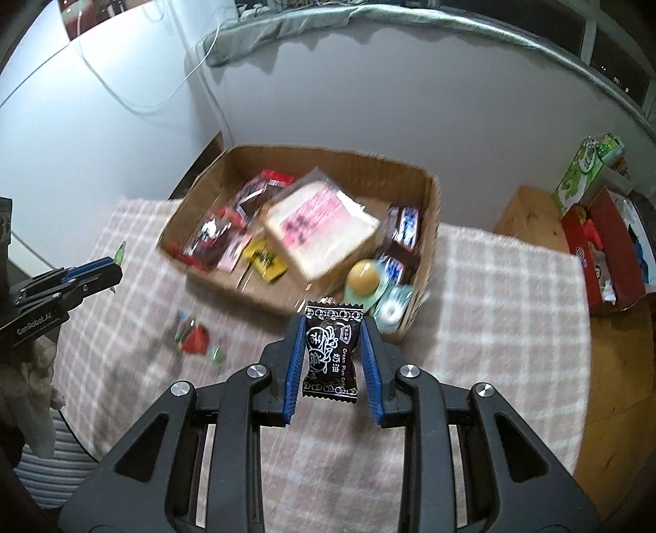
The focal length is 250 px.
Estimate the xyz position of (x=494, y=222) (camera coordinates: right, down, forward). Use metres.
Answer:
(0.594, -0.134, 0.763)

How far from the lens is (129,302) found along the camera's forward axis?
10.53 inches

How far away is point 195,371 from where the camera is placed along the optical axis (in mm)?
217

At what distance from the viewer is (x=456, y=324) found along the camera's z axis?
21.1 centimetres

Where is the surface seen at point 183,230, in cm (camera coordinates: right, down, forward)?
(-16.7, -3.3, 25.5)

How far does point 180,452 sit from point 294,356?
0.178 feet

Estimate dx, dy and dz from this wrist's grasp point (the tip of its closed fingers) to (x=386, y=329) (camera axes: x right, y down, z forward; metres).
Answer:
(0.044, 0.019, 0.062)

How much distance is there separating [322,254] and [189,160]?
0.627 m

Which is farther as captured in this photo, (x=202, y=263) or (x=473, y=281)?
(x=202, y=263)

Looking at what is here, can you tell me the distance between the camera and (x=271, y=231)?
0.247m

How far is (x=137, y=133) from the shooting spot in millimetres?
407

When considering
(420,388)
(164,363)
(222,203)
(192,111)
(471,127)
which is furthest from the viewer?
(192,111)

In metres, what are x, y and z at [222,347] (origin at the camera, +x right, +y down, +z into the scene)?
(-0.108, 0.089, 0.228)

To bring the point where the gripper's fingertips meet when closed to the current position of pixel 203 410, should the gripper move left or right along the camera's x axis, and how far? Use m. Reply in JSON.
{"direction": "left", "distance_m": 0.040}

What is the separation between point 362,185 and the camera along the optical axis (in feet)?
0.906

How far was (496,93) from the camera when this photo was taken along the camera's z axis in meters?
0.398

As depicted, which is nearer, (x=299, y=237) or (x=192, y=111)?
(x=299, y=237)

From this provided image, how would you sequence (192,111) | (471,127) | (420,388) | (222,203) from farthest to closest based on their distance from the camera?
(192,111) > (471,127) > (222,203) > (420,388)

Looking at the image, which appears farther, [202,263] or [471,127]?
[471,127]

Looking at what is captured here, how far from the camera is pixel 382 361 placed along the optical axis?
3.38 inches

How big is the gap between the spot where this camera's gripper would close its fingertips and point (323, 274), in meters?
0.086

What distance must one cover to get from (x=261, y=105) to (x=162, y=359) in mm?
668

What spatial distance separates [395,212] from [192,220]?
9.06 inches

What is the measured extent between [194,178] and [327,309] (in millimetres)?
867

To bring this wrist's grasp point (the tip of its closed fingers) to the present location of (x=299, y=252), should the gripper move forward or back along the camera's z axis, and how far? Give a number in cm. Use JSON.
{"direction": "forward", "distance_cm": 9.6}

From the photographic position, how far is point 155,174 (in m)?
0.505

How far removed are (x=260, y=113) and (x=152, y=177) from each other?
13.95 inches
